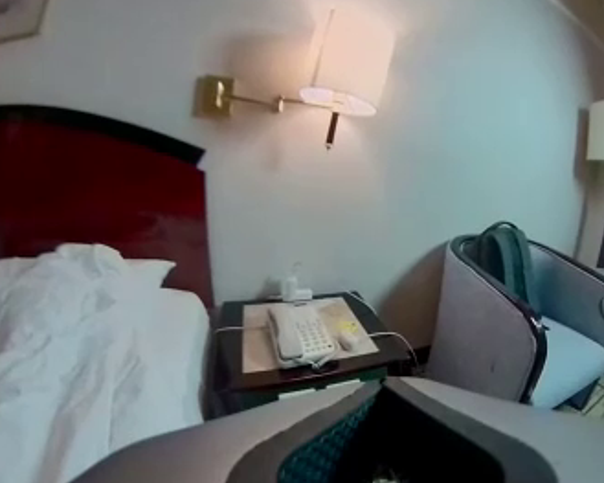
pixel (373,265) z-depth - 43.6 inches.
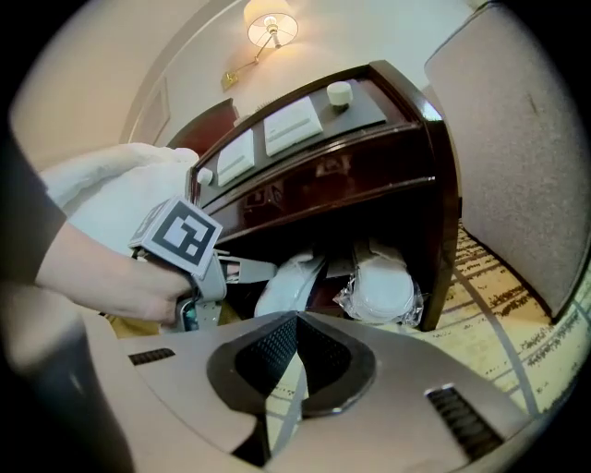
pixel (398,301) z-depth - 6.3 inches.
